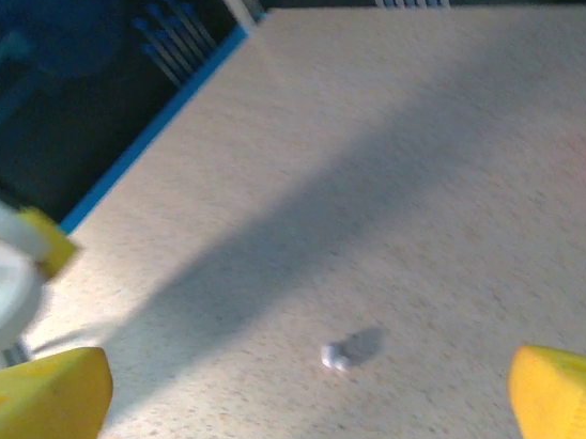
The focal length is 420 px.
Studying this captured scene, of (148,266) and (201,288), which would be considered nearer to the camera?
(201,288)

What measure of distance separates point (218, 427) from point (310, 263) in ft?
0.581

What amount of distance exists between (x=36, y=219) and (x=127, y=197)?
0.499 metres

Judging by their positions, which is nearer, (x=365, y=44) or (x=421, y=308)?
(x=421, y=308)

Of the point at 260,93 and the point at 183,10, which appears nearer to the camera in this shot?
the point at 260,93

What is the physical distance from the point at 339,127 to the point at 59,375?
488 mm

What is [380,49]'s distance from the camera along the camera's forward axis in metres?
0.582

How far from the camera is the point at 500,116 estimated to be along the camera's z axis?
426 millimetres

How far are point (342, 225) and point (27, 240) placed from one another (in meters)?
0.310

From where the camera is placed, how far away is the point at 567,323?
300 millimetres

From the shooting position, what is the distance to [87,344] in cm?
52.8

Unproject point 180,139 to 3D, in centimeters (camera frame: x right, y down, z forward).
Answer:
(-18.8, -13.4, 70.2)

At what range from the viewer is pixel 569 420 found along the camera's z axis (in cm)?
7.3

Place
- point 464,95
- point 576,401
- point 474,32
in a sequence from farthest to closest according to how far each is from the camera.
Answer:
point 474,32 > point 464,95 > point 576,401

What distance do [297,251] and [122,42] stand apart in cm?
52.9

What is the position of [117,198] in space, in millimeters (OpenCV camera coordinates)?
(-288, -35, 690)

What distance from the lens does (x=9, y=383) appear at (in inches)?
2.93

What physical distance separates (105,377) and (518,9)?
23.48 inches

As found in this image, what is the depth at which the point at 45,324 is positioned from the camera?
59.1cm

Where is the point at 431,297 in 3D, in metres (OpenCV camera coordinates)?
(0.119, 0.067, 0.359)

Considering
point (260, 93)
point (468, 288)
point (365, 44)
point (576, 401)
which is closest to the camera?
point (576, 401)

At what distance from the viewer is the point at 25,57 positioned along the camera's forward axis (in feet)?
2.090

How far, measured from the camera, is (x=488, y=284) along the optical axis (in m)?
0.342
